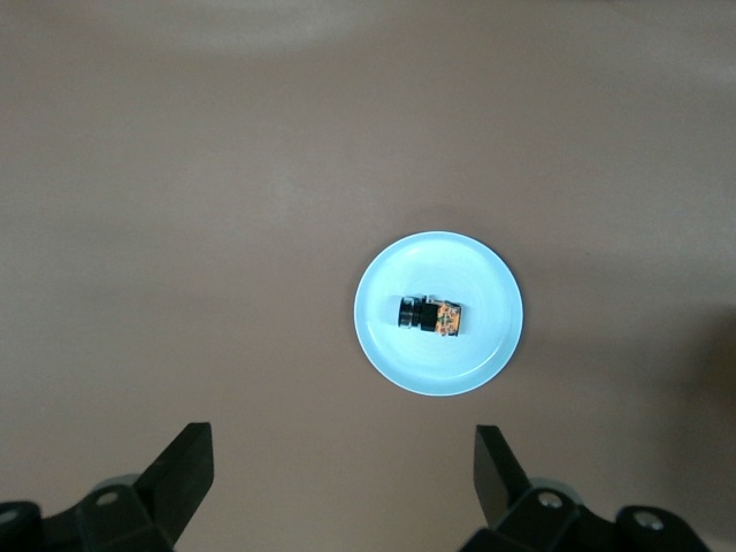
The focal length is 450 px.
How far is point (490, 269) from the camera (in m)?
0.488
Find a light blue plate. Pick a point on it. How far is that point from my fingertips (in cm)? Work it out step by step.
Where the fingertips would meet: at (343, 449), depth ≈ 16.4 cm
Light blue plate: at (443, 265), depth ≈ 50.0 cm
Ahead = object depth - fingertip depth = 50.0 - 16.4 = 33.6 cm
Right of the fingertips ≈ 9.1 cm
Down from the fingertips ≈ -8.0 cm
Total distance = √(ahead² + right² + down²) = √(33.6² + 9.1² + (-8.0)²) = 35.7 cm
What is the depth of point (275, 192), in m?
0.533
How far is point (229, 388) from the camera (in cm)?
57.2
